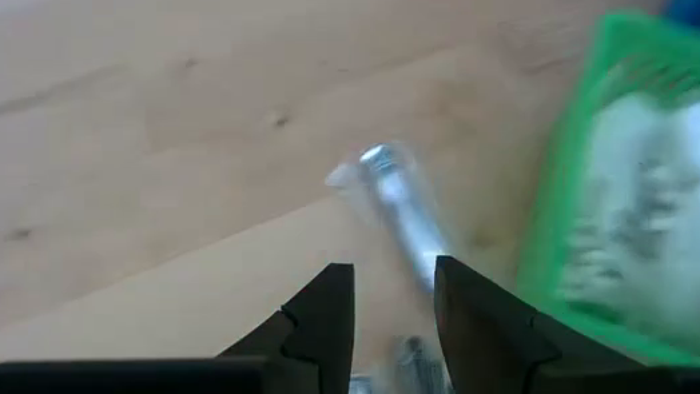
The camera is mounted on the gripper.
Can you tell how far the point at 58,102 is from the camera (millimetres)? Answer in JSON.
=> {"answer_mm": 195}
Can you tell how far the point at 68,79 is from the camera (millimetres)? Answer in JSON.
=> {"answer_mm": 198}
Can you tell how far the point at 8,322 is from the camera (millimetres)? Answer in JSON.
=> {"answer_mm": 165}
